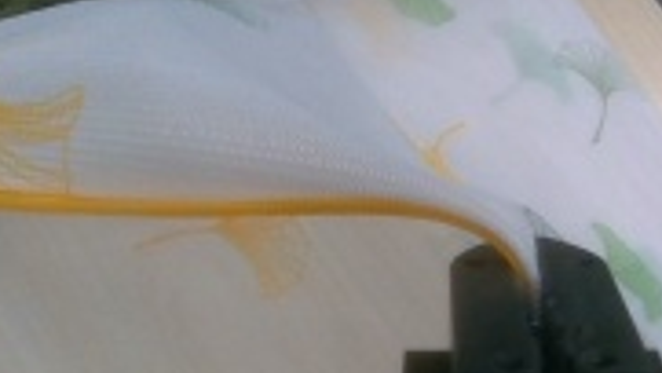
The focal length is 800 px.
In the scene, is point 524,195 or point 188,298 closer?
point 188,298

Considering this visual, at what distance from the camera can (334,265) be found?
30.3 centimetres

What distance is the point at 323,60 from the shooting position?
13.80 inches

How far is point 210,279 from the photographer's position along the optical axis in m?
0.284

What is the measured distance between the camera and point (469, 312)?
90mm

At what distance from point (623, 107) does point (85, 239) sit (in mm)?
277

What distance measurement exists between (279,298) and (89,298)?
0.063 metres

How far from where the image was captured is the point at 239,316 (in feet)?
0.921

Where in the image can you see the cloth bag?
(129, 126)

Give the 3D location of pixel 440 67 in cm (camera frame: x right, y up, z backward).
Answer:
(5.2, 5.5, -37.4)

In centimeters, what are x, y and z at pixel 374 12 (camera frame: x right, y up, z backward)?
(2.2, 8.0, -37.6)

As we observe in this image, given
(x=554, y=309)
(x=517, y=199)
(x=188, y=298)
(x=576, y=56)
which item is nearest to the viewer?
(x=554, y=309)

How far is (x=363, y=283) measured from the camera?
0.993 feet

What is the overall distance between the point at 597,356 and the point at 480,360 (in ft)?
0.039

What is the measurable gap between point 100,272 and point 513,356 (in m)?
0.215

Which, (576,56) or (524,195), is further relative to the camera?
(576,56)

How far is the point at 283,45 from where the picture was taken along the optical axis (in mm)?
346

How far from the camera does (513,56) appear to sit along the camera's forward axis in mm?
396
